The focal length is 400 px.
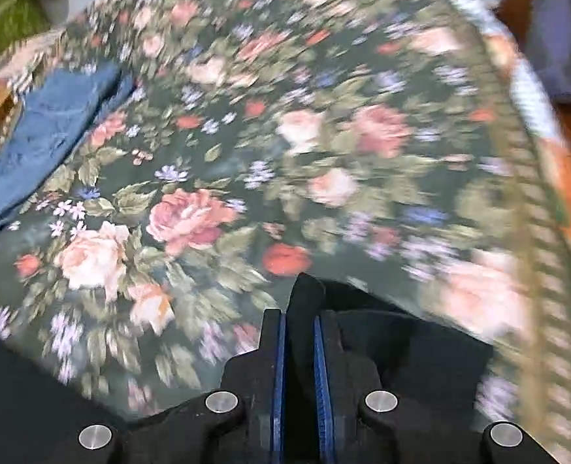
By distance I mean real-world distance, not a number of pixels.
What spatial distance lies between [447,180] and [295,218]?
115 millimetres

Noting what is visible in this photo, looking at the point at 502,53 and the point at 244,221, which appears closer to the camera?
the point at 244,221

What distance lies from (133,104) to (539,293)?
395 mm

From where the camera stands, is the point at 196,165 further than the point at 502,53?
No

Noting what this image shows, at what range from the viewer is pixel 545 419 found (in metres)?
0.182

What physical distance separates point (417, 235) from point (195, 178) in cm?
18.3

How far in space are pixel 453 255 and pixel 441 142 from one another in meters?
0.104

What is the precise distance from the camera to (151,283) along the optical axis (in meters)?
0.261

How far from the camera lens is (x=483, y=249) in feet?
0.778

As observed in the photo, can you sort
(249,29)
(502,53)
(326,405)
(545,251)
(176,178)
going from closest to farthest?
(326,405)
(545,251)
(176,178)
(502,53)
(249,29)

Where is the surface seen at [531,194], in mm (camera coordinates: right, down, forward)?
(181, -27, 258)

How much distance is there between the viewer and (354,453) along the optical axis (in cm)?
6.8

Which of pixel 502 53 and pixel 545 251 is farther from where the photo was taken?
pixel 502 53

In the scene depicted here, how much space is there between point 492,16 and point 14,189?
0.824 m

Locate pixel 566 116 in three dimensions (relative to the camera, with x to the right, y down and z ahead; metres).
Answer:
(0.913, -0.374, 1.048)

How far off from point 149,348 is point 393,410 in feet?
0.646

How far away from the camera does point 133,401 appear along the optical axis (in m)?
0.213

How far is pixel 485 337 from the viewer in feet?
0.690

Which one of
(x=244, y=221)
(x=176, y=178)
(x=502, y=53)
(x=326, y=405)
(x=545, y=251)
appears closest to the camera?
(x=326, y=405)

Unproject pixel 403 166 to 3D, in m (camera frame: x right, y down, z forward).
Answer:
(0.089, -0.050, 0.296)

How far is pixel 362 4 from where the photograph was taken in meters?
0.437

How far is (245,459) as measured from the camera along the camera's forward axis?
0.220ft

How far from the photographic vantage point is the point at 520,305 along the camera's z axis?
21.5 centimetres
